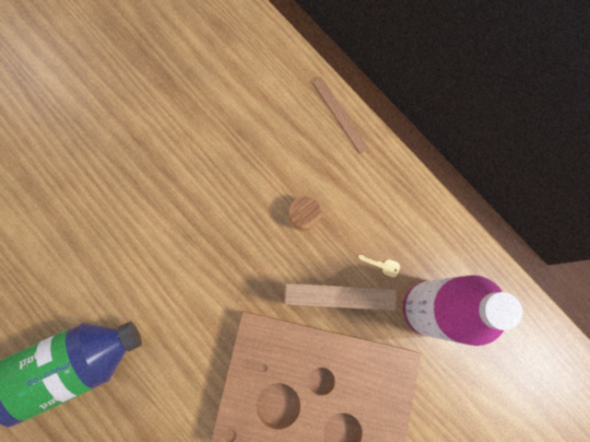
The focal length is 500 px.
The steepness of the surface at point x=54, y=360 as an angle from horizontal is 13 degrees.
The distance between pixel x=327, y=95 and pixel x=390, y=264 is 22.7 centimetres.
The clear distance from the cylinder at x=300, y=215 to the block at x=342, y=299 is 6.6 centimetres.
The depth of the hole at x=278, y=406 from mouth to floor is 2.1 centimetres.
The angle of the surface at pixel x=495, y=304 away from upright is 90 degrees.
